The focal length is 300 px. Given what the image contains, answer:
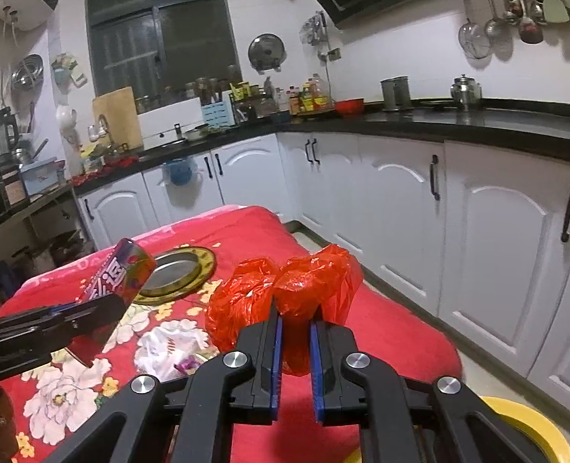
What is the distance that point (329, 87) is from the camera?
1.873 metres

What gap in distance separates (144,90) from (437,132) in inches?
84.36

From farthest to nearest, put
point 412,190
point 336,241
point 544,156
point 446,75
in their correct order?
point 336,241
point 446,75
point 412,190
point 544,156

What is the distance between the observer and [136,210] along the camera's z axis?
156.8 cm

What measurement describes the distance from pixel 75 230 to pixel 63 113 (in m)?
0.847

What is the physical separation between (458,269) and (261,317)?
0.816 metres

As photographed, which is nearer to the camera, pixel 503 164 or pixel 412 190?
pixel 503 164

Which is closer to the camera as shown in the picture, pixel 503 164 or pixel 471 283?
pixel 503 164

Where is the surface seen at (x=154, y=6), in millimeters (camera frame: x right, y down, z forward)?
(-1084, -1826, 1722)

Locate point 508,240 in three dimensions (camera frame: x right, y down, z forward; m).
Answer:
(0.524, 0.022, 0.551)

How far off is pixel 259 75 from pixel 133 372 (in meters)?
2.274

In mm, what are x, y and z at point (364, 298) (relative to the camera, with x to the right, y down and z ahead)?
(108, 91, 385)

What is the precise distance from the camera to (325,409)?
6.5cm

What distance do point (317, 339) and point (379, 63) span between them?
175.1 cm

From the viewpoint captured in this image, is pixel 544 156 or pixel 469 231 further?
pixel 469 231

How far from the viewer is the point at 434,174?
727 mm

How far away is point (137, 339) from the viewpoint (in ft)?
1.238

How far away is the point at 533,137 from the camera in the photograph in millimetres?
399

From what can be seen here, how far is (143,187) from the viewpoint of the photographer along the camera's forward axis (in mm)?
1549

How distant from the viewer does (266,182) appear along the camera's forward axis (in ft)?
5.903

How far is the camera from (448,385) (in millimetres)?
64

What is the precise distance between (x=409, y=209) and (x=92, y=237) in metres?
1.645

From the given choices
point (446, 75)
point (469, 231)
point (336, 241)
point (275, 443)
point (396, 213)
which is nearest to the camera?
point (275, 443)
